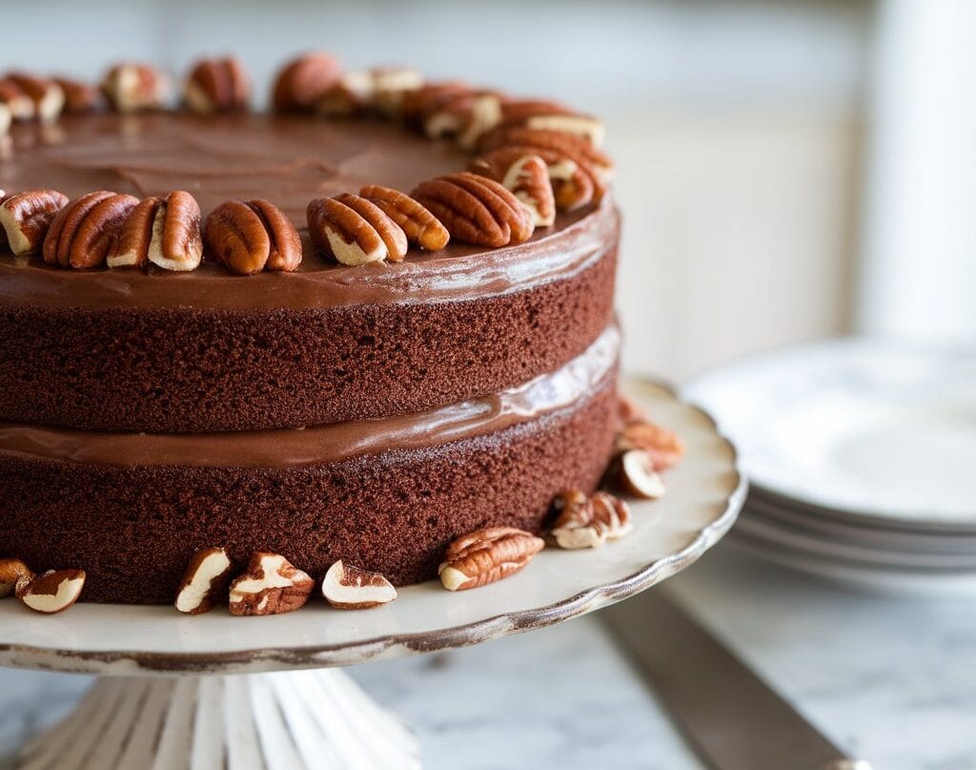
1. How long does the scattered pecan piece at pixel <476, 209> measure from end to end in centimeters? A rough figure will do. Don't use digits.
three centimetres
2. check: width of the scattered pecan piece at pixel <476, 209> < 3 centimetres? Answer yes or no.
yes
